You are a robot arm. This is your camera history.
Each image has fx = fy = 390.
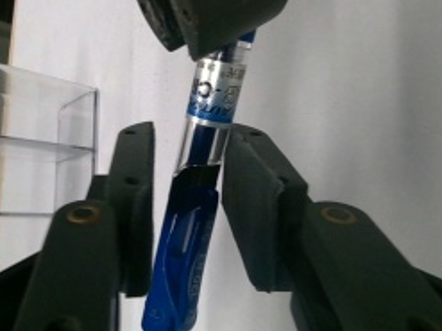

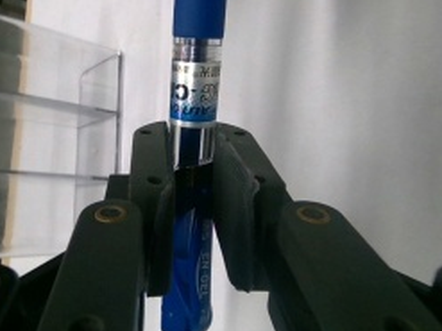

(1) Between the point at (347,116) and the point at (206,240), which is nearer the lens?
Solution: the point at (206,240)
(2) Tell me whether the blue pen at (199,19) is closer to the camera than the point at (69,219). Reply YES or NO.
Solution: YES
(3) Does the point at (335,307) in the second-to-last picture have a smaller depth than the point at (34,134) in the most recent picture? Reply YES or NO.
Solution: YES
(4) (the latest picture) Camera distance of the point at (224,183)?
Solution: around 9.1 centimetres
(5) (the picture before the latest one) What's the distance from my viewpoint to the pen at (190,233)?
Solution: around 9.5 centimetres
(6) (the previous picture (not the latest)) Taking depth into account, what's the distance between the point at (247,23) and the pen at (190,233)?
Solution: around 5.0 centimetres
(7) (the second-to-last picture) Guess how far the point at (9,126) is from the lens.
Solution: around 19.9 centimetres
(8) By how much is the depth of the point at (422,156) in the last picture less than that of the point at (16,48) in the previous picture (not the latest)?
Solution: 25.0 centimetres
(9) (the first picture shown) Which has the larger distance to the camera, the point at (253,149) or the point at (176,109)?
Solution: the point at (176,109)
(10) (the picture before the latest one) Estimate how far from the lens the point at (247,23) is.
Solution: around 8.3 centimetres
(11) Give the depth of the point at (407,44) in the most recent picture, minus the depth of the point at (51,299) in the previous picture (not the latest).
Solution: 7.8 centimetres
